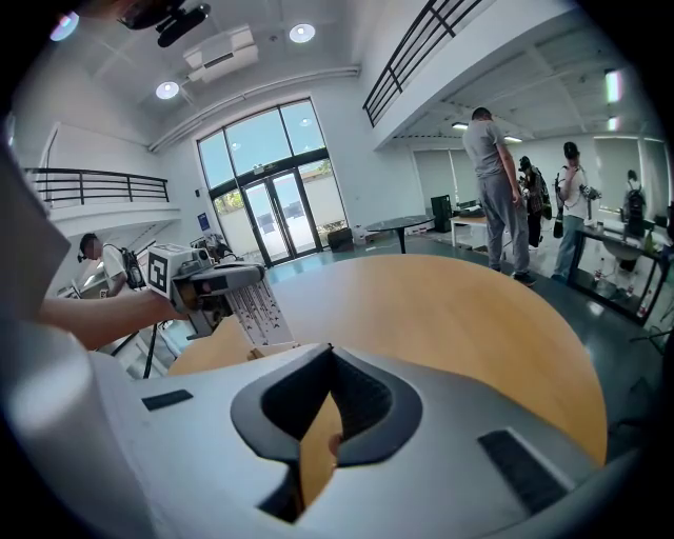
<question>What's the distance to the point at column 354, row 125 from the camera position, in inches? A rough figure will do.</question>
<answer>I'd estimate 113 inches.</answer>
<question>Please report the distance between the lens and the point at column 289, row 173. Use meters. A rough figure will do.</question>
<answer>3.31 meters, roughly.</answer>
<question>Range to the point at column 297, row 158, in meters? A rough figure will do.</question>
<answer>I'd say 3.19 meters.</answer>
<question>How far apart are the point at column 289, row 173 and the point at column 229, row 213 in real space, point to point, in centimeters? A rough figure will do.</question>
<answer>178 centimeters or so.</answer>
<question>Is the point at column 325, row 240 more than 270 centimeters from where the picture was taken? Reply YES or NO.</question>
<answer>YES.</answer>
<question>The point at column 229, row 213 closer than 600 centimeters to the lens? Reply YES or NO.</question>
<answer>YES.</answer>
